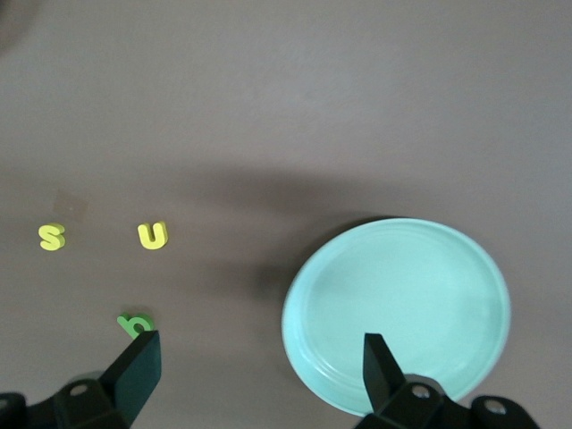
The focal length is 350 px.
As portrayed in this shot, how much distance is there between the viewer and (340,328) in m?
0.33

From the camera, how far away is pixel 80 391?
105 mm

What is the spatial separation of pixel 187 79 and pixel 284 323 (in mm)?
228

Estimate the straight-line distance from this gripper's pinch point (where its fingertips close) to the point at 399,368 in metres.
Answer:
0.07

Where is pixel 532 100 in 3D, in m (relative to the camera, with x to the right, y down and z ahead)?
(0.202, -0.096, 0.284)

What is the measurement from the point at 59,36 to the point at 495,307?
44.4cm

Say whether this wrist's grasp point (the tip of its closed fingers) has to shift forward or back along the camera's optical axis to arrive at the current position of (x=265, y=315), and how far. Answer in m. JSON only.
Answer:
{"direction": "forward", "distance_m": 0.174}

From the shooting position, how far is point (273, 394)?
14.10 inches

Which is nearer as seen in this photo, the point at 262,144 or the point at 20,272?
the point at 262,144

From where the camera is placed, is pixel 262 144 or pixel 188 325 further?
pixel 188 325

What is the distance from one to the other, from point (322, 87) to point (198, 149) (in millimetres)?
119

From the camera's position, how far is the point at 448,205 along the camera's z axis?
1.006 feet

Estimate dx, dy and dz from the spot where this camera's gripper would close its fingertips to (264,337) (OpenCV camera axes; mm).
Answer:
(-13, 61, 180)

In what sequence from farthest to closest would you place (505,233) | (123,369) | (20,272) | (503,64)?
(20,272) → (505,233) → (503,64) → (123,369)

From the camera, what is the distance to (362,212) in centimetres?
31.1

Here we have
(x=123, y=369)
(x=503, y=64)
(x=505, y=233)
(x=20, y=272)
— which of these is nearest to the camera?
(x=123, y=369)

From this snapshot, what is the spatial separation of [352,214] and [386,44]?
14.4 centimetres

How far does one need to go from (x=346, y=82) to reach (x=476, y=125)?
116 mm

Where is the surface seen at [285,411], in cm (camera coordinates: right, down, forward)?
(-0.3, 20.6, 36.2)

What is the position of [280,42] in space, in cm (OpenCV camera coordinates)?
(-0.7, -14.2, 28.2)

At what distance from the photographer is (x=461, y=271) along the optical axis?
1.029ft

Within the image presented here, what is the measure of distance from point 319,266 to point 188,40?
22.2cm

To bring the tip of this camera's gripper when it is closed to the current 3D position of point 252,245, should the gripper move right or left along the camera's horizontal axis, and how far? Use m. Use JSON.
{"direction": "left", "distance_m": 0.022}

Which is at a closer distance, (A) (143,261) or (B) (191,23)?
(B) (191,23)

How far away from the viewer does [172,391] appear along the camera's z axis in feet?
1.19

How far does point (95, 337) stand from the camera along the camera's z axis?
1.156 feet

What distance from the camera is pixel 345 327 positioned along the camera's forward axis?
331 mm
